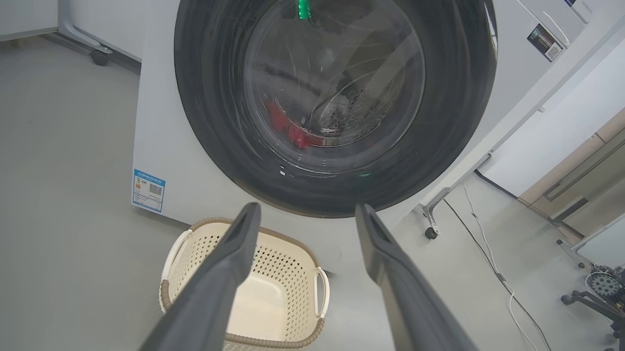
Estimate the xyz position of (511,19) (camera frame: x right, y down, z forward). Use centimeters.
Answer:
(27.2, -21.1, 30.6)

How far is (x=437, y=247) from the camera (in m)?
1.121

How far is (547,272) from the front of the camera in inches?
63.34

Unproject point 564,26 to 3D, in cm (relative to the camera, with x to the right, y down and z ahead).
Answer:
(34.9, -20.6, 30.2)

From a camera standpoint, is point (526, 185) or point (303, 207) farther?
point (526, 185)

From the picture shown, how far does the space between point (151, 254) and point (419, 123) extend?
569mm

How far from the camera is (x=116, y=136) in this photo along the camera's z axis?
660mm

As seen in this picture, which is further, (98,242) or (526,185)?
(526,185)

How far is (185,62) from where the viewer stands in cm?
32.5

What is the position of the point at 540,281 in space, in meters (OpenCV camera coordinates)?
(1.450, 0.683, 1.445)

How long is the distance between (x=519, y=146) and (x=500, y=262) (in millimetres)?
1936

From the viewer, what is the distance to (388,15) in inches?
13.04

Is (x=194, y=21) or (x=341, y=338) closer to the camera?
(x=194, y=21)

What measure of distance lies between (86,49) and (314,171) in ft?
3.404

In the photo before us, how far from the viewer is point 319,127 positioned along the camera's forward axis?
0.475 meters

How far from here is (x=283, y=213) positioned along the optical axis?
1.679ft

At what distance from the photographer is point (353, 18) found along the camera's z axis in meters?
0.350

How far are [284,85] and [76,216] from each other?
0.493 m

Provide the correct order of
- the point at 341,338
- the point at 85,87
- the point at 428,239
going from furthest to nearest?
the point at 428,239 → the point at 85,87 → the point at 341,338

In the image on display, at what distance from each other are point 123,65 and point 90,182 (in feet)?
2.059

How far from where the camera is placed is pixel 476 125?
13.76 inches

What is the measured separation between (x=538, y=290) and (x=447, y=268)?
0.848m

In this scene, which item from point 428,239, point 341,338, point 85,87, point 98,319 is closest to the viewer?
point 98,319
